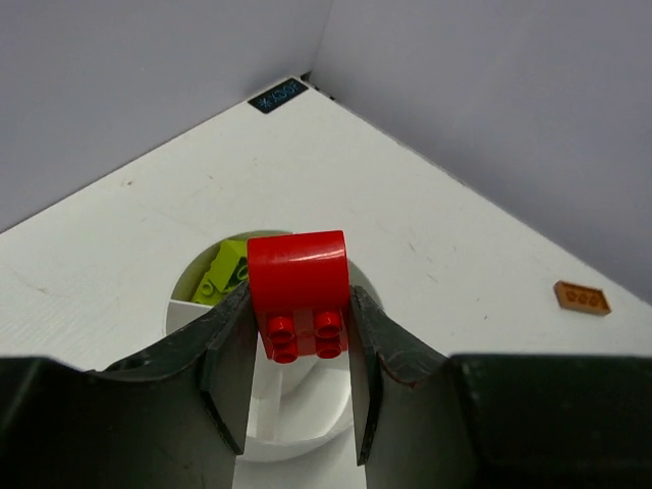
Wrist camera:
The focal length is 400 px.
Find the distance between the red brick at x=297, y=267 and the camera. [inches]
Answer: ~4.9 inches
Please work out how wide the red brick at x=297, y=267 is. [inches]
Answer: ~1.2 inches
